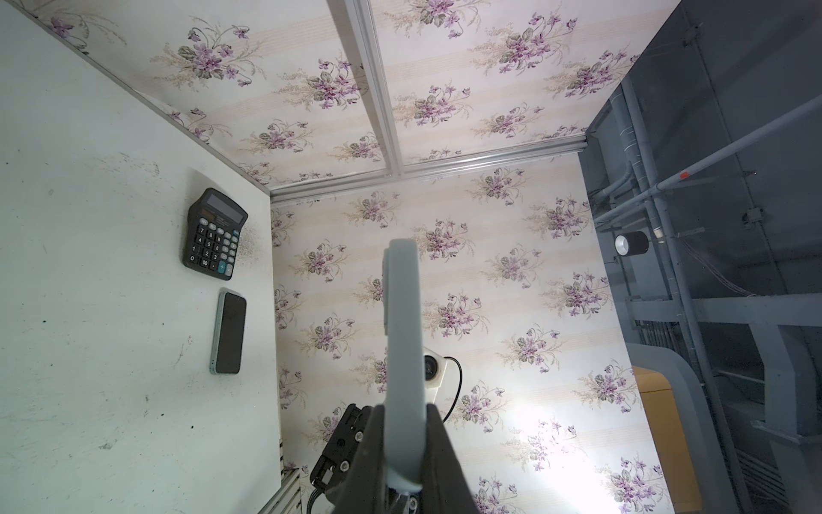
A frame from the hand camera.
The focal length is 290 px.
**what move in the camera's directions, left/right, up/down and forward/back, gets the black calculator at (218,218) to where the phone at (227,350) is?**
18 millimetres right, then 243 millimetres down, then 2 millimetres back

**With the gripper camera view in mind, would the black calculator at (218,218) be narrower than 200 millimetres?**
yes

